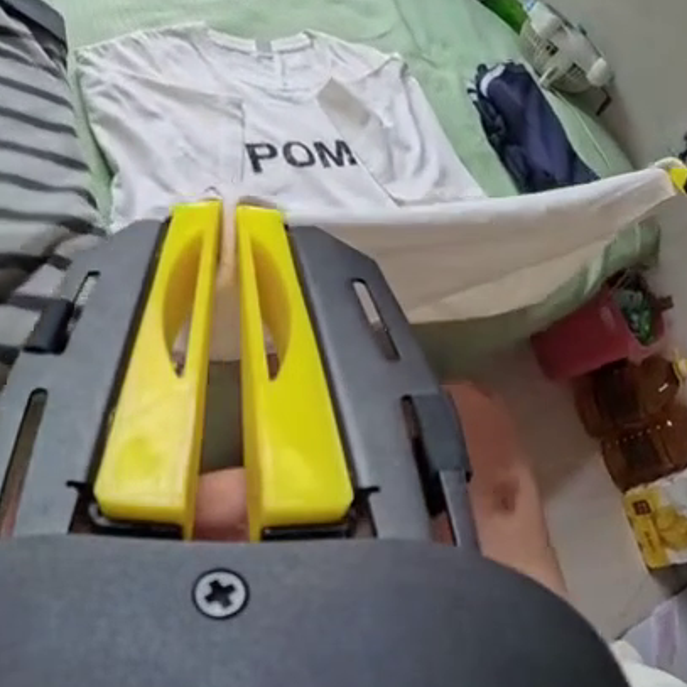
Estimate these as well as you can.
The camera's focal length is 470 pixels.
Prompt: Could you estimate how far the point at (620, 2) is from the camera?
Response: 1.10 meters.

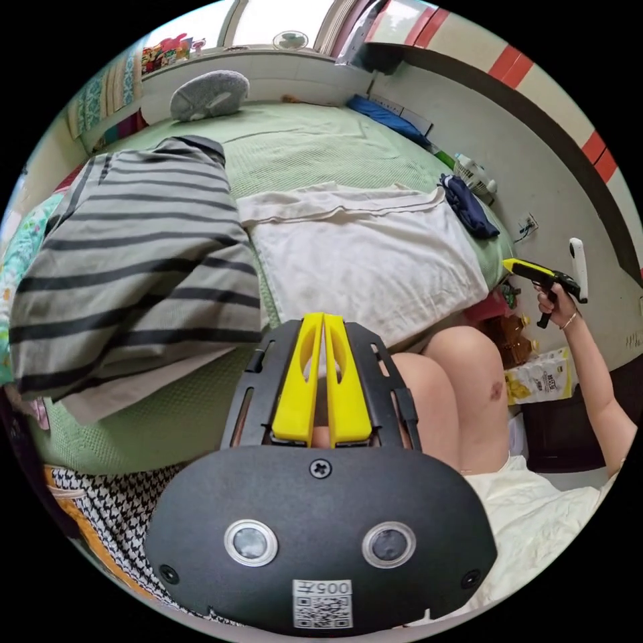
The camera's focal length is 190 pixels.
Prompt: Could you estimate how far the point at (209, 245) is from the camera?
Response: 0.17 meters.

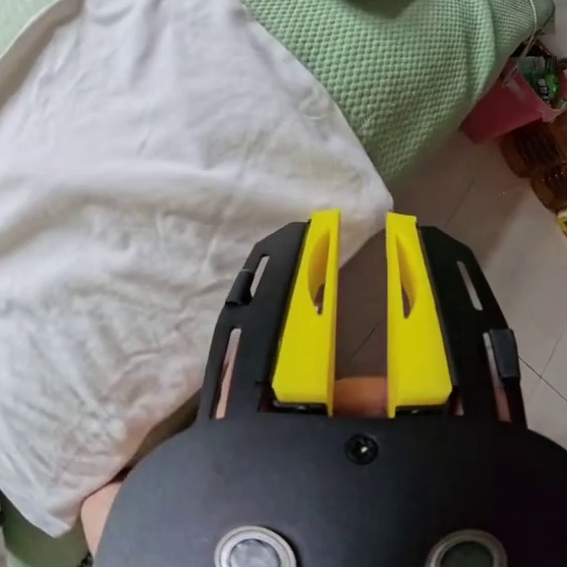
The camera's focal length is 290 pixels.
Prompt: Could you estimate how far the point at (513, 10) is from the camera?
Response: 0.21 meters.

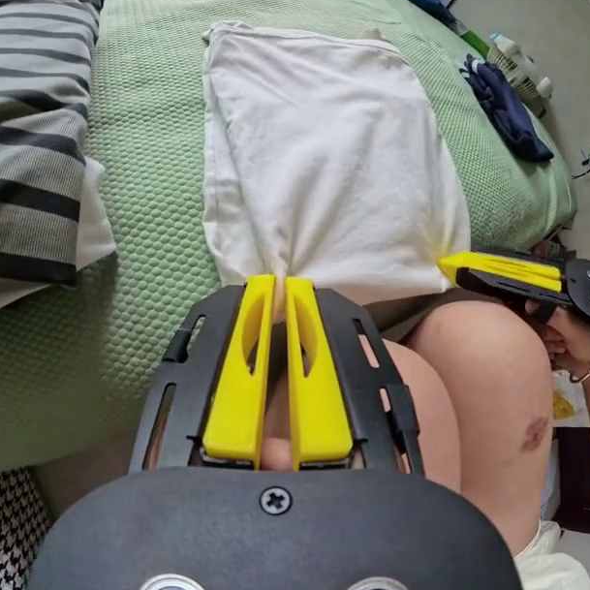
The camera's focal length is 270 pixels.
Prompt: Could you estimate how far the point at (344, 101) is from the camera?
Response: 0.28 meters.

